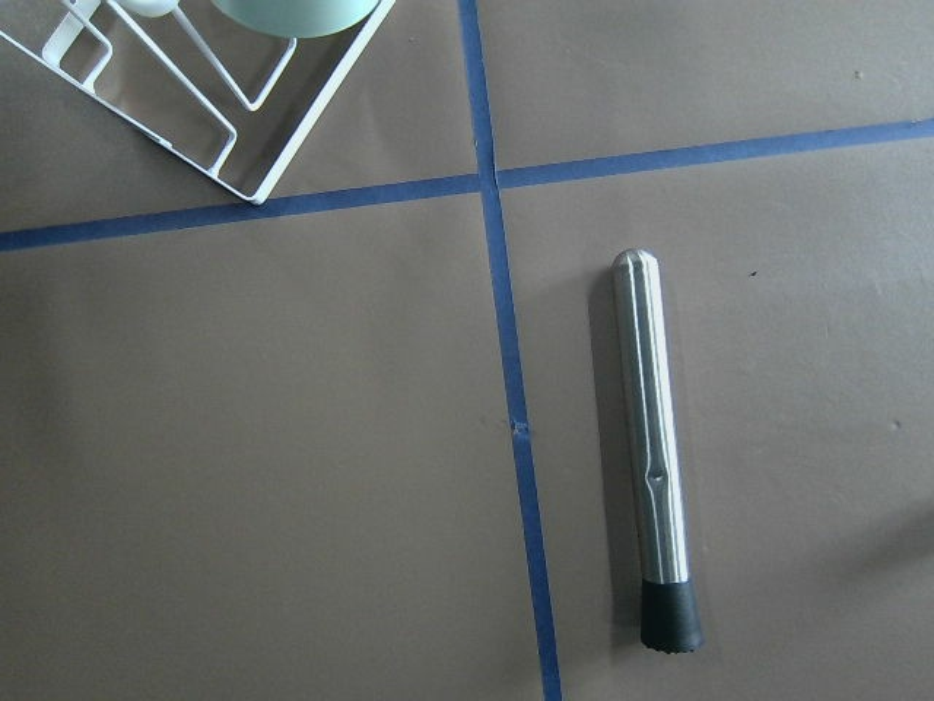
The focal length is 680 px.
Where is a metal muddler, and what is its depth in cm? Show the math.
Position in the image: (669, 605)
Opposite edges: (626, 252), (674, 652)
Span in the image = sqrt((674 - 626)^2 + (652 - 252)^2) = 403 px
Physical span ≈ 20.8 cm
Depth = focal length * physical span / span in the image = 680 * 20.8 / 403 = 35.1 cm
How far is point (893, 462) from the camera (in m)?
0.371
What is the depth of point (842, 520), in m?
0.372
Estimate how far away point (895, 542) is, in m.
0.373
